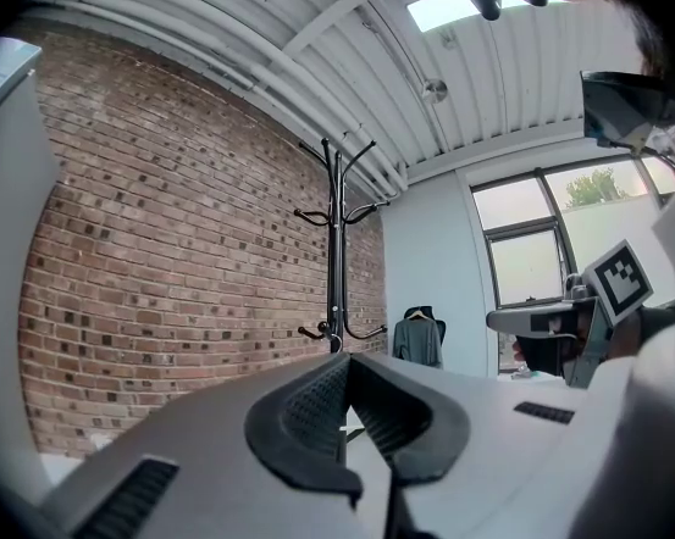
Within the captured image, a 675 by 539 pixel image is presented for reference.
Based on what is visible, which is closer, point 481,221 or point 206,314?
point 206,314

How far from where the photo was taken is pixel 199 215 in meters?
0.78

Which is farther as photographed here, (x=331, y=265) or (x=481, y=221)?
(x=481, y=221)

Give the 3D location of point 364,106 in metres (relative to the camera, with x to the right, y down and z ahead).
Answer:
(0.230, -1.546, 1.393)

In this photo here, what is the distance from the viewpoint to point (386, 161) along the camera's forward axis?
5.377ft

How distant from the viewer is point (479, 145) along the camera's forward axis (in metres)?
1.58

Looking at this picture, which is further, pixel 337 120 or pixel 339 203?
pixel 337 120

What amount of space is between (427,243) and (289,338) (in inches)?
69.49

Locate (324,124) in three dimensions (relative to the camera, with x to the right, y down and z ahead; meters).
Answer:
(-0.122, -1.155, 1.250)

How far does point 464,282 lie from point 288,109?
2.21 metres

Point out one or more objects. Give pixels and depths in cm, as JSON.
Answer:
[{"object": "rack", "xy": [335, 261], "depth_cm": 50.9}]

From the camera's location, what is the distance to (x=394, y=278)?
7.068ft

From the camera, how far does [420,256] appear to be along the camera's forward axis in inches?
78.84

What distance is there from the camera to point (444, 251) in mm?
1830

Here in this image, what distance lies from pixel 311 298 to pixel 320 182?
39.70 inches

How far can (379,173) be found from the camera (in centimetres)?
180.5

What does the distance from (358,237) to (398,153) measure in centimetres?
122.1

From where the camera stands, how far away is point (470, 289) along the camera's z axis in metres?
1.58
